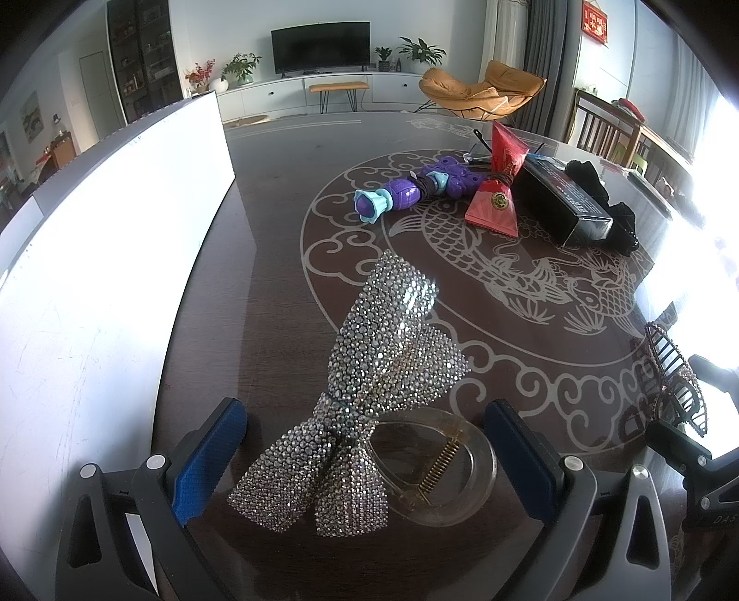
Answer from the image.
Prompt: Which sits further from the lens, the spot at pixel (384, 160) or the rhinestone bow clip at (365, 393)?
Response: The spot at pixel (384, 160).

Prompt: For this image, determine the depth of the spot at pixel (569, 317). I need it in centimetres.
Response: About 14 centimetres.

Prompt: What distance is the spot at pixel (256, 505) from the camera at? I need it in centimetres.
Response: About 7 centimetres.

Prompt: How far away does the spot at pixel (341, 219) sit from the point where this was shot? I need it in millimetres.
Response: About 186 millimetres.

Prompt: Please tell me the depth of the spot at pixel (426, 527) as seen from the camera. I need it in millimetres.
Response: About 83 millimetres.

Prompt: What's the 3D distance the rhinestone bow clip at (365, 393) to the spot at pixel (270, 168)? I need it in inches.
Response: About 10 inches.

